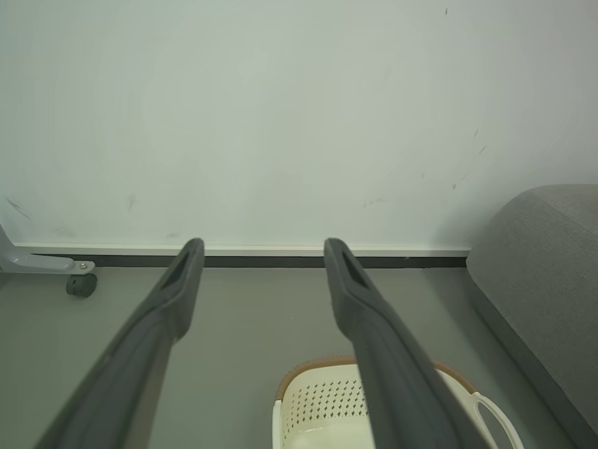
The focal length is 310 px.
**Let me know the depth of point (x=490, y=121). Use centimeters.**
It's about 67.9cm away.

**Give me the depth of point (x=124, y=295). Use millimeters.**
Looks like 641mm.

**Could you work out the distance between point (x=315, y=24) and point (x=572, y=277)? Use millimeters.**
That's roughly 590mm.

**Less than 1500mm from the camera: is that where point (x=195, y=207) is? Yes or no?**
yes

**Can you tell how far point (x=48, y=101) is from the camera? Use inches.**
19.8in or so.

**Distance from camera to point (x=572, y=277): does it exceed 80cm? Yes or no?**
no

